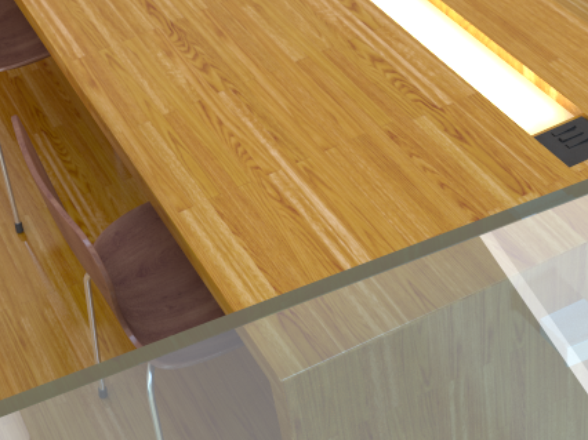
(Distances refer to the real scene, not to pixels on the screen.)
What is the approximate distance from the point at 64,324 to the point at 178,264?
56 centimetres

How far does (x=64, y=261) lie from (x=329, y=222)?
42.8 inches

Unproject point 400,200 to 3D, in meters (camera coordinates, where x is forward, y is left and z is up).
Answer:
(1.75, -0.15, 0.03)

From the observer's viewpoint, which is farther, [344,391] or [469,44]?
[469,44]

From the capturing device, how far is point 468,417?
64.4 inches

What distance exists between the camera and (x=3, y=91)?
3.20 m

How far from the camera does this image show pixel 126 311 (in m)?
1.96

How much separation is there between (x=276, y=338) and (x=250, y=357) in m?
0.04

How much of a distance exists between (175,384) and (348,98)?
0.71 meters

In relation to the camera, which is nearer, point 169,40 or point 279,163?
point 279,163

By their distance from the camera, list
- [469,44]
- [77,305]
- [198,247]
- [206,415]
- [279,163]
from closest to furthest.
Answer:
[206,415] < [198,247] < [279,163] < [469,44] < [77,305]

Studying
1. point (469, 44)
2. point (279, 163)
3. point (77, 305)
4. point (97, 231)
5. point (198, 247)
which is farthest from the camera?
point (97, 231)

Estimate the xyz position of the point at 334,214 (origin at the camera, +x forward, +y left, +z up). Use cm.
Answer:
(175, -6, 1)

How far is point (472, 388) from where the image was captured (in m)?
1.60

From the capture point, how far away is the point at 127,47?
84.6 inches

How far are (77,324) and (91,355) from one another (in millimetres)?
98

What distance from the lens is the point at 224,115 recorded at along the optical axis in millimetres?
1960

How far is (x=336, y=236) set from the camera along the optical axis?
67.3 inches

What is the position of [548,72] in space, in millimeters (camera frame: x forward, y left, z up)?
(1929, -392, 228)

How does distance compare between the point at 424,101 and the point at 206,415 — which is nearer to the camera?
the point at 206,415

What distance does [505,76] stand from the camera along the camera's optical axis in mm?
1975

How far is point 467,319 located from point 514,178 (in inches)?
12.4

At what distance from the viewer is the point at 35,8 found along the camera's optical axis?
7.54ft
